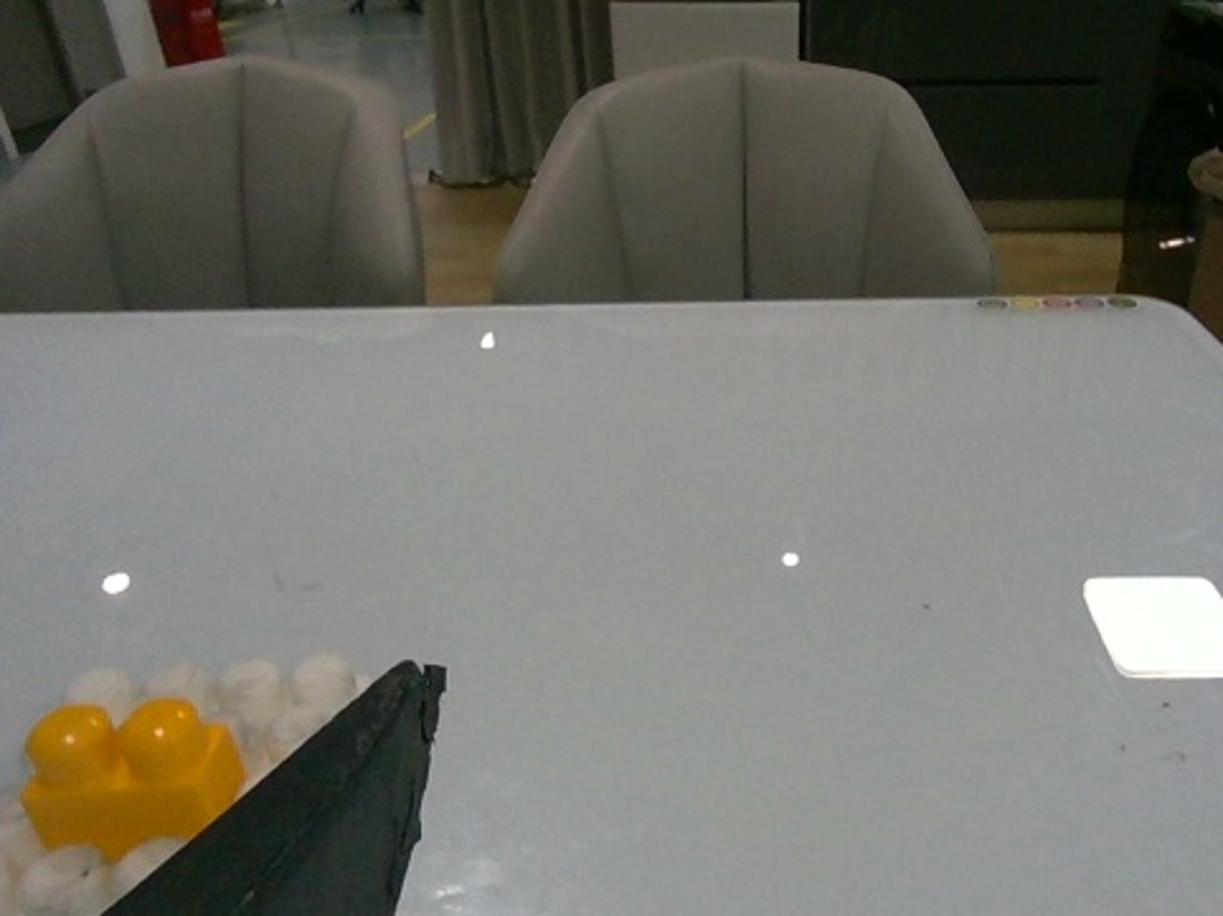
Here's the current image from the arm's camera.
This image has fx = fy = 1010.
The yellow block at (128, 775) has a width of 1.9 inches.
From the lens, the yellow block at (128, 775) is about 14.4 inches away.
